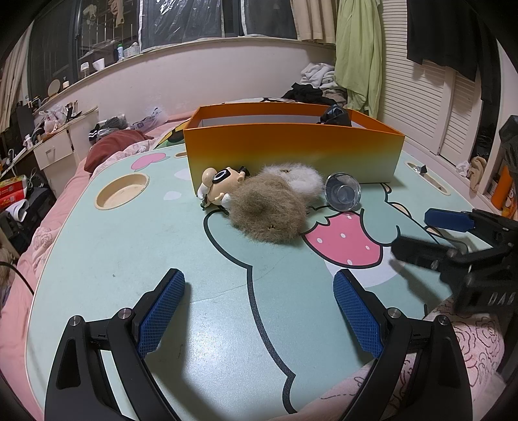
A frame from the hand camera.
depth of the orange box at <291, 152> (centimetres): 16.5
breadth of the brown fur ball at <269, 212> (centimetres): 5.1
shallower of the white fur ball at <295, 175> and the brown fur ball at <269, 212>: brown fur ball
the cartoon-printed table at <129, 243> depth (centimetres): 13.9
